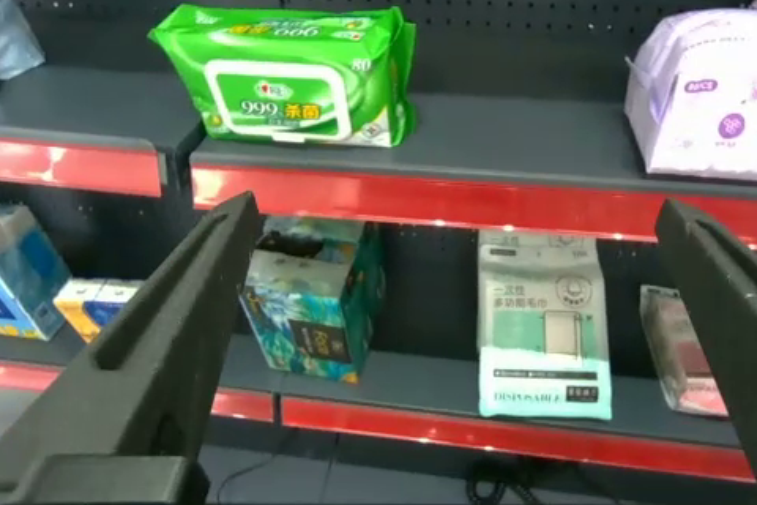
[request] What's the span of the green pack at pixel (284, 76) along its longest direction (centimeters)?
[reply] 19cm
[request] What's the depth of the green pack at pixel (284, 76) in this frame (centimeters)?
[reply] 40cm
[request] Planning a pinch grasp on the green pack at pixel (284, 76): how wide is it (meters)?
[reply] 0.11m
